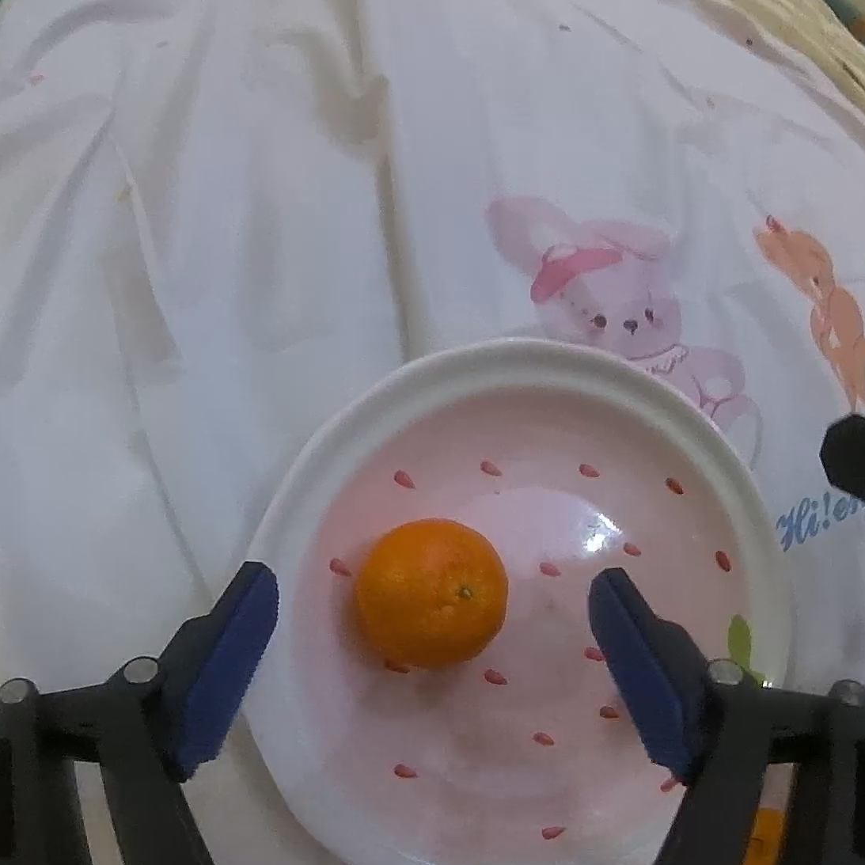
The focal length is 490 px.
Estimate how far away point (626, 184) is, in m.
0.227
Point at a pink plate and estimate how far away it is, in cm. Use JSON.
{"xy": [501, 781], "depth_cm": 13.8}
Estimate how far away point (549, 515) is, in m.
0.175
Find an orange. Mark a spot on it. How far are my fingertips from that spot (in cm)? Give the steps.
Where the fingertips would meet: at (430, 572), depth ≈ 13.1 cm
Orange: at (430, 588), depth ≈ 12.9 cm
Ahead = object depth − fingertip depth = 12.9 − 13.1 = -0.2 cm
Right of the fingertips ≈ 0.0 cm
Down from the fingertips ≈ 0.4 cm
Total distance = √(ahead² + right² + down²) = √((-0.2)² + 0.0² + 0.4²) = 0.4 cm
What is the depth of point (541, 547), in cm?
17.1
